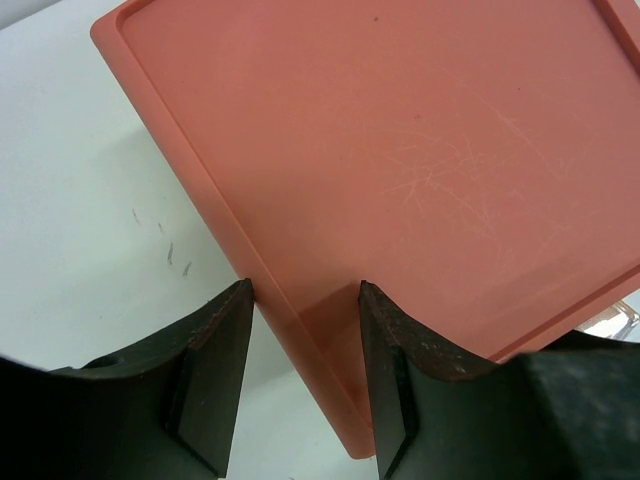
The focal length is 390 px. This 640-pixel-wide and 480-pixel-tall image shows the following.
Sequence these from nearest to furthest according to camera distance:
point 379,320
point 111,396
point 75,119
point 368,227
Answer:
1. point 111,396
2. point 379,320
3. point 368,227
4. point 75,119

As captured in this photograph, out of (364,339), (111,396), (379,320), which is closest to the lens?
(111,396)

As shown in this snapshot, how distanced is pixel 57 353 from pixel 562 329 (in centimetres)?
34.4

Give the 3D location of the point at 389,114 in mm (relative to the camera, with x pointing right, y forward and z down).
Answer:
(26, 153, -49)

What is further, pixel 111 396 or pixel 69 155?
pixel 69 155

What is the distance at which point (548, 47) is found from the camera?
0.499 feet

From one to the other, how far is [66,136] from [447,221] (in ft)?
0.980

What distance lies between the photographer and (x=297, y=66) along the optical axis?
0.152 meters

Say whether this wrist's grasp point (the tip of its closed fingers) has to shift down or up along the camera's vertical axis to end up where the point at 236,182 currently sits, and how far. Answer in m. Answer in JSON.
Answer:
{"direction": "up", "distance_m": 0.041}

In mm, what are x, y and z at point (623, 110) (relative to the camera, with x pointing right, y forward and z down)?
(118, 153, -51)

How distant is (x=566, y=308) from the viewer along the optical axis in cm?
15.6

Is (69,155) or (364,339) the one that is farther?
(69,155)

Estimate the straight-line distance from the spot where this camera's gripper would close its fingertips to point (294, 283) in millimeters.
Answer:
7

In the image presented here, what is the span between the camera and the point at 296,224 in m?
0.153

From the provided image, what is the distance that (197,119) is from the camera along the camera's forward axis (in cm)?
15.1

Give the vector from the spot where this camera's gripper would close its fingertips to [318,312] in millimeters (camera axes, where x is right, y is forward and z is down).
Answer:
(5, 5, 10)

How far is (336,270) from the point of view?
0.504 ft

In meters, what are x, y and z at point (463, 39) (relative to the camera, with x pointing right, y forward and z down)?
(0.055, 0.152, -0.079)

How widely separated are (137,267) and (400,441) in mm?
279

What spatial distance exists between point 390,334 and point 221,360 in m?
0.046

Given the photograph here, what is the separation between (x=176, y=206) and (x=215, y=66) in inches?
6.74

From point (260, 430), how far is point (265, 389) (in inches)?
1.29

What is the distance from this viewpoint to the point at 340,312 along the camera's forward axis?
155 millimetres

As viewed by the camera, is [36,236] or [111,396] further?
[36,236]

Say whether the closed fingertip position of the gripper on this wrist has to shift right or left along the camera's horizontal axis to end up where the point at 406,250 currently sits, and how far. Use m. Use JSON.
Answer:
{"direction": "right", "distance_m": 0.039}

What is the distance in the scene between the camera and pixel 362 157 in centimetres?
15.3

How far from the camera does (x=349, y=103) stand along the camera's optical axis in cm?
15.2
